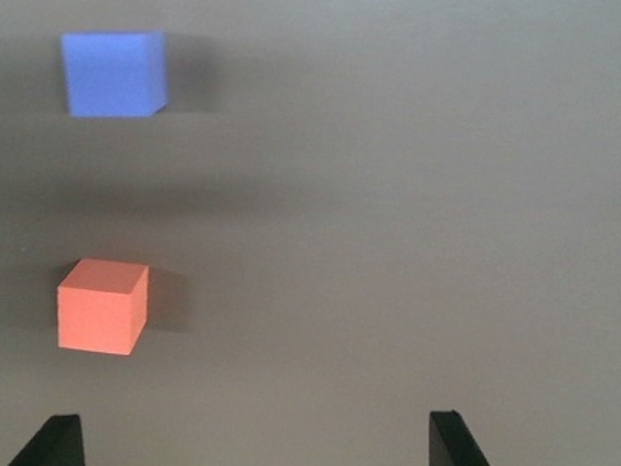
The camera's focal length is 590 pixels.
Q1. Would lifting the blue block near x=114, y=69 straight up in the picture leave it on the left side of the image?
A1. yes

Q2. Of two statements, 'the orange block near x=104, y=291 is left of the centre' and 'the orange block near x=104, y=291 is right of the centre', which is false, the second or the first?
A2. the second

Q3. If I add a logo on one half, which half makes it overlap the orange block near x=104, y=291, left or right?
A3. left

